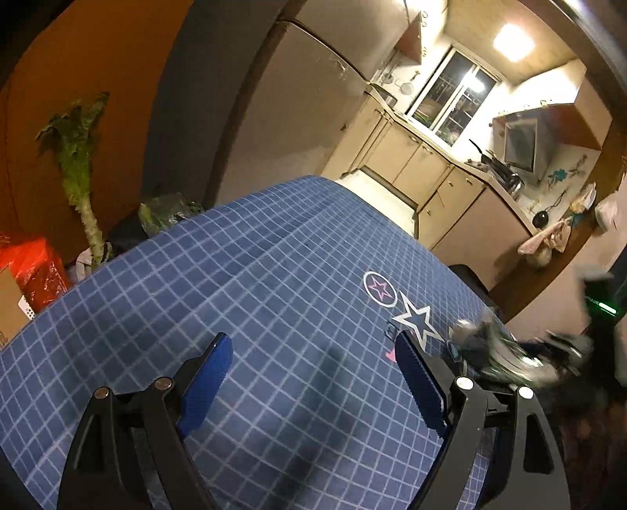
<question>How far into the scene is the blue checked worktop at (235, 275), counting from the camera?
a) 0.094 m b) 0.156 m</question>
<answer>b) 0.156 m</answer>
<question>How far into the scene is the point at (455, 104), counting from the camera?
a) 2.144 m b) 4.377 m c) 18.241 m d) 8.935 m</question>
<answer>a) 2.144 m</answer>
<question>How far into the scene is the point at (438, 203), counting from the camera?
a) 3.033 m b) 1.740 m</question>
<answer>b) 1.740 m</answer>
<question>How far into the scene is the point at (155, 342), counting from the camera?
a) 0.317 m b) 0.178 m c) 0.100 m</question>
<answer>c) 0.100 m</answer>
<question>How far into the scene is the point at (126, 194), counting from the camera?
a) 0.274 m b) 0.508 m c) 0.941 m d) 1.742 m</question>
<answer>b) 0.508 m</answer>
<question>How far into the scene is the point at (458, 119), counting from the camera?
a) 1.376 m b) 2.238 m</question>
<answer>b) 2.238 m</answer>
